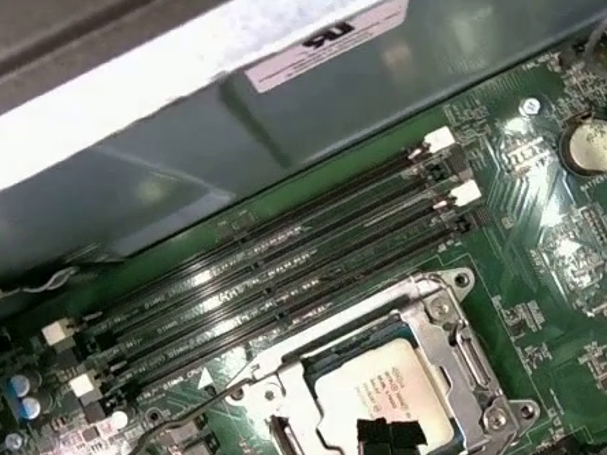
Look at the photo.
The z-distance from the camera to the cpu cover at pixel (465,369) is 7.6 in.
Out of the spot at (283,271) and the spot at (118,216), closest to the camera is the spot at (118,216).
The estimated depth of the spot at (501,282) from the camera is 7.8 in.
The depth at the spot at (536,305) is 7.7 in.
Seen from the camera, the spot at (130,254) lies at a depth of 8.1 in.
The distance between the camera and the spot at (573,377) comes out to 7.7 in.
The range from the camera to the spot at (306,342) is 7.9 in.
